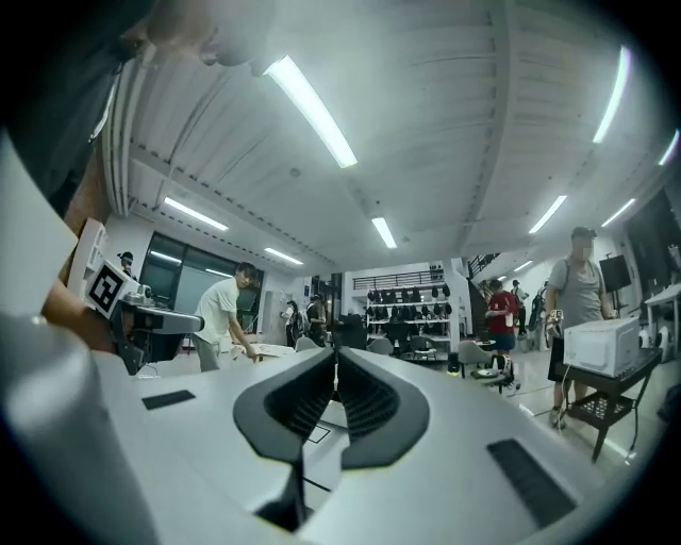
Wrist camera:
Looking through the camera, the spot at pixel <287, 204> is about 2.6 m away.
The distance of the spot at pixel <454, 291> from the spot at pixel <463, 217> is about 1.8 m.
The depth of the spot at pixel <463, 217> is 2.6 m.
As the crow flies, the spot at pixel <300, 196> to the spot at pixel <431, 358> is 4.2 m.
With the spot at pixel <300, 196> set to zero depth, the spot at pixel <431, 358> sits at 0.7 m.
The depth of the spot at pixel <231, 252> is 4.2 m.
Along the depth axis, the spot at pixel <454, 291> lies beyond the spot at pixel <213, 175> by 1.7 m.
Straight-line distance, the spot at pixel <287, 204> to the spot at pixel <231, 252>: 2.9 m.
